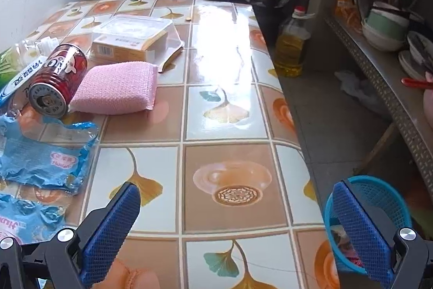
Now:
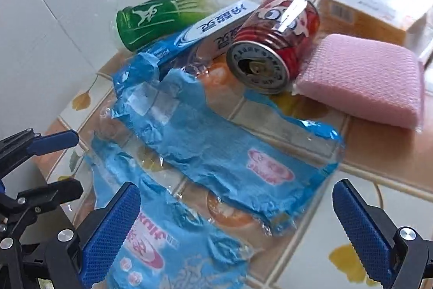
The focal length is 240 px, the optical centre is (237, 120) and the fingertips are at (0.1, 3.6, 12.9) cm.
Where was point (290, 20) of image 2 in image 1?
[63, 64]
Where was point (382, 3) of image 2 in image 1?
[132, 35]
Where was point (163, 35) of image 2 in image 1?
out of view
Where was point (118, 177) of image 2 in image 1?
out of view
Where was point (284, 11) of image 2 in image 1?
[60, 59]
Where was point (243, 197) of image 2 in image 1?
[52, 181]
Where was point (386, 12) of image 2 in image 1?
[134, 41]
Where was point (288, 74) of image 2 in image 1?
[64, 100]
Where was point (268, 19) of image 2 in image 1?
[49, 67]
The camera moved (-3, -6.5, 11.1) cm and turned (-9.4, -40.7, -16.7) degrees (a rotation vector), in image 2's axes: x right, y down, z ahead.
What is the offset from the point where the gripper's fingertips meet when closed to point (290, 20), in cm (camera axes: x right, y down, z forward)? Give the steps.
In image 1: (63, 64)
Lens distortion: too large to triangulate
Depth by eye ≈ 18.9 cm
Right of the camera ≈ 4.5 cm
Down from the camera ≈ -8.5 cm
From the fingertips = (right, down, depth) - fingertips = (4.5, -8.5, 18.9) - (0.1, 3.6, 12.9) = (4.4, -12.1, 6.0) cm
Between the fingers? no
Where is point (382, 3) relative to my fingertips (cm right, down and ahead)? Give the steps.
In image 1: (132, 35)
Lens distortion: too large to triangulate
Depth by eye ≈ 20.9 cm
Right of the camera ≈ 16.3 cm
Down from the camera ≈ -13.1 cm
From the fingertips = (right, down, depth) - fingertips = (16.3, -13.1, 20.9) - (0.1, 3.6, 12.9) = (16.2, -16.7, 8.0) cm
Between the fingers? no
